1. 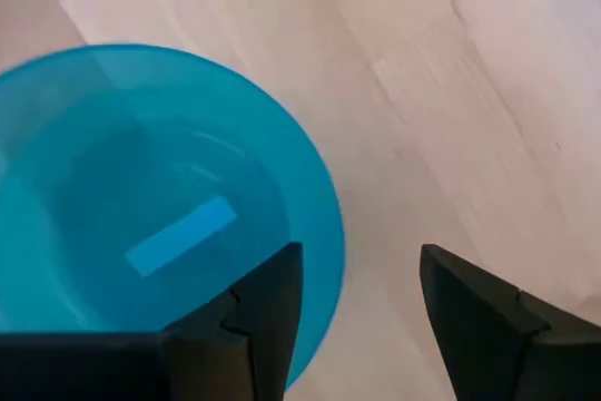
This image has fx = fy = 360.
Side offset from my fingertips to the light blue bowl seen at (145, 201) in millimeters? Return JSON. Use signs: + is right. {"right_mm": -85}
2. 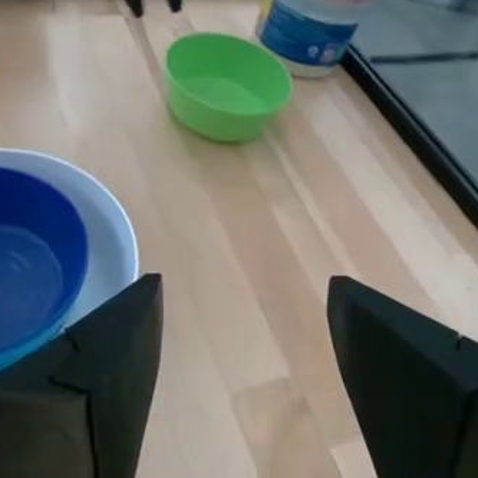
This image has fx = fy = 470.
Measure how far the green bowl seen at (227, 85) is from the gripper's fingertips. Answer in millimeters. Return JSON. {"estimate_mm": 404}
